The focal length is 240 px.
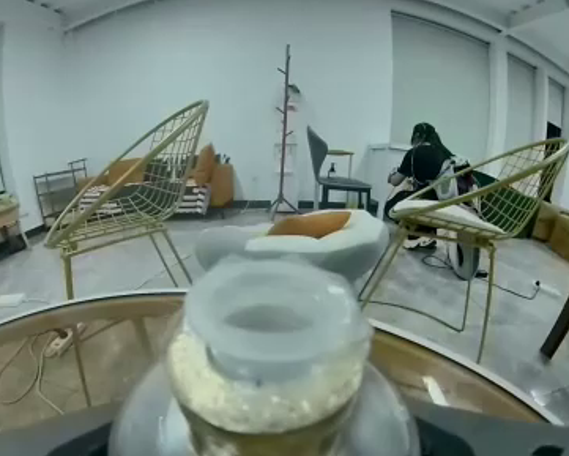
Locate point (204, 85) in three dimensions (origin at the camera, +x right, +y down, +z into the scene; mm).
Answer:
(-886, -1689, 2589)

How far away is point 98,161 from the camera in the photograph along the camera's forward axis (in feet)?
8.859

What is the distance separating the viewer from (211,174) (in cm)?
227.3

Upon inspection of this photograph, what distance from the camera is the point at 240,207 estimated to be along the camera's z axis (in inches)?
115.76

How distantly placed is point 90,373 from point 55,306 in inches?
3.22

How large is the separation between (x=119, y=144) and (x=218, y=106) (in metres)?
1.370

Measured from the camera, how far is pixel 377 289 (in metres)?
1.123

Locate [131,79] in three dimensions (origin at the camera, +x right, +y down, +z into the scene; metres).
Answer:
(-1.808, -1.938, 2.493)

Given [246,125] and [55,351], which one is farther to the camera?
[246,125]

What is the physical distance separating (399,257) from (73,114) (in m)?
4.140

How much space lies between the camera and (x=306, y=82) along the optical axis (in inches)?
103.64

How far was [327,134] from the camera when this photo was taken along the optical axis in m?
2.792

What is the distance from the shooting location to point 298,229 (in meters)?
0.914

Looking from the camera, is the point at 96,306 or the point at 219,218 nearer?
the point at 96,306

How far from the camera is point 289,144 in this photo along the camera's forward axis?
262.7 cm

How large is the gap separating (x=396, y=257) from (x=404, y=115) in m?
2.146

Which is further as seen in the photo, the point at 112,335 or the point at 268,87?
the point at 268,87
